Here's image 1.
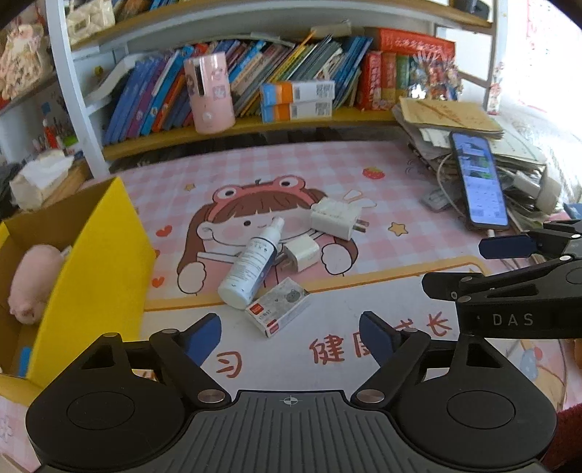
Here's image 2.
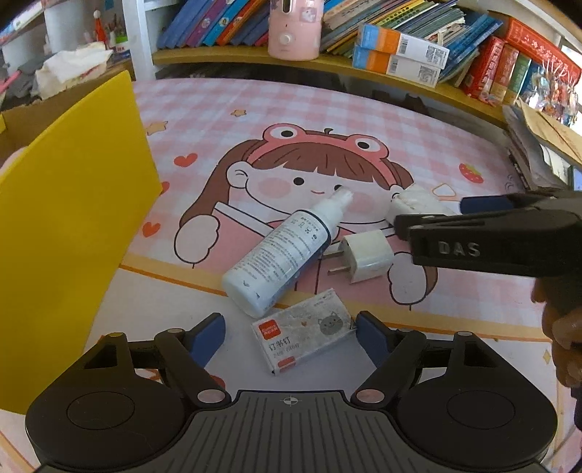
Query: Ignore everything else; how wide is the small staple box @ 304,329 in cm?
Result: ~2.9cm.
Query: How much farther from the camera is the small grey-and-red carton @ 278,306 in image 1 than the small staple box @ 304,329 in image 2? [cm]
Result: 9.1cm.
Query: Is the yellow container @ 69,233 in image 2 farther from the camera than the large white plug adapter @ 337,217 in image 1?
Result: No.
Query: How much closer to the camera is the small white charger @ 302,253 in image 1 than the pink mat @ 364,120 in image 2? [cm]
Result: 4.9cm.
